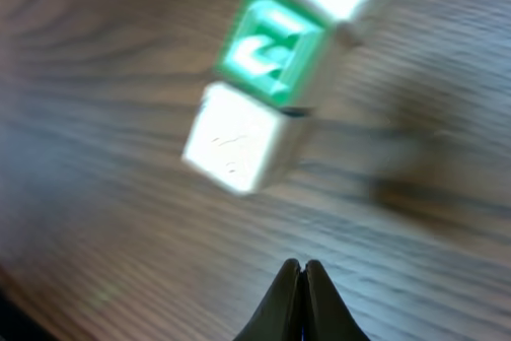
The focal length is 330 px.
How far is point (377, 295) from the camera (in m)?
0.132
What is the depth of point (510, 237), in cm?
11.3
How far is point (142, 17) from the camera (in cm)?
16.1
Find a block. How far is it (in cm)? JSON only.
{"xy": [244, 142], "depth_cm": 11.3}
